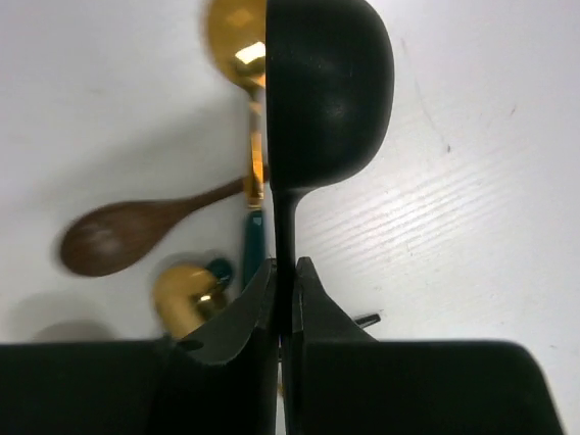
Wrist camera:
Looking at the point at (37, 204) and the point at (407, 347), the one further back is the point at (37, 204).
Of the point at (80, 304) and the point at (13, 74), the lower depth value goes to the point at (13, 74).
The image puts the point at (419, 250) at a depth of 22 centimetres.
